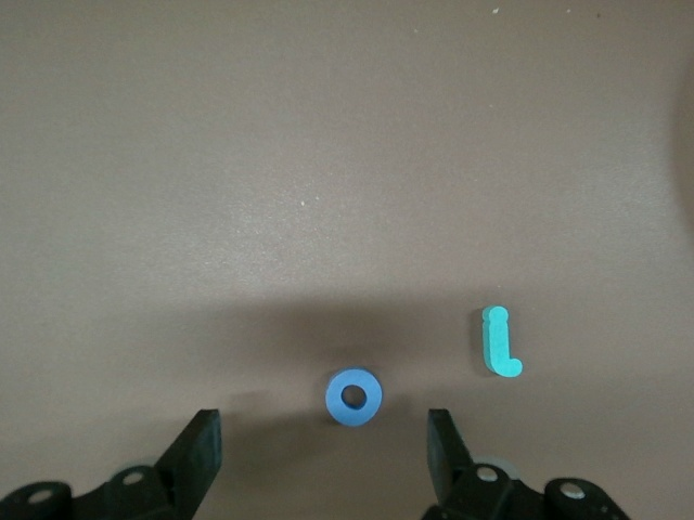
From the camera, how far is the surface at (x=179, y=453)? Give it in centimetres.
12.2 cm.

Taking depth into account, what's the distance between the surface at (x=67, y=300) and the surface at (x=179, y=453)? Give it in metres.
0.103 m.

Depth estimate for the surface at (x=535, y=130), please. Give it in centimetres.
20.6 cm.

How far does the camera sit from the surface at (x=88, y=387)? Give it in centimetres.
18.1 cm.

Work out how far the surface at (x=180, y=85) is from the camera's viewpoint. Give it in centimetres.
19.0 cm.

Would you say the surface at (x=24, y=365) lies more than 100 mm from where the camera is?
Yes.

